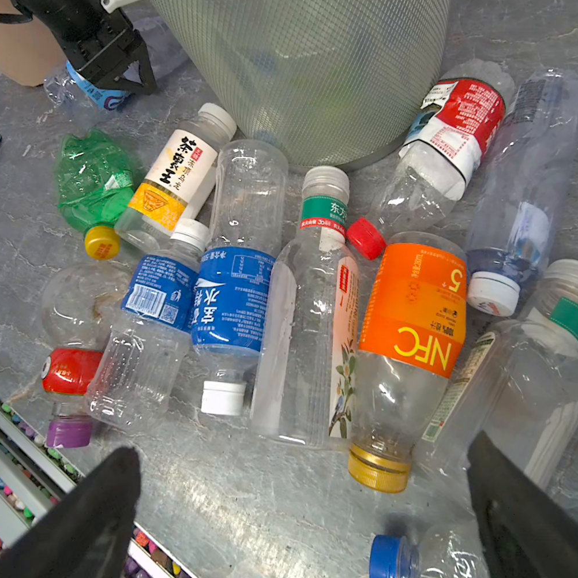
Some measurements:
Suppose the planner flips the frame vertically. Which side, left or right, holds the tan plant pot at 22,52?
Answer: left
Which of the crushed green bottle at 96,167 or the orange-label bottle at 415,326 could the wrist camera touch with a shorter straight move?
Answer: the orange-label bottle
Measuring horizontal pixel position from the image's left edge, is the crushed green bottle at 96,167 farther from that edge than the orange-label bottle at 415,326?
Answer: no
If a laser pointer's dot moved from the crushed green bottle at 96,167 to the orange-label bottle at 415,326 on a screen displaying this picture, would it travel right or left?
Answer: right
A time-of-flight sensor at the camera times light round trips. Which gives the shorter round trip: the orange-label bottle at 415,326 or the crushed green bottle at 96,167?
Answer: the orange-label bottle
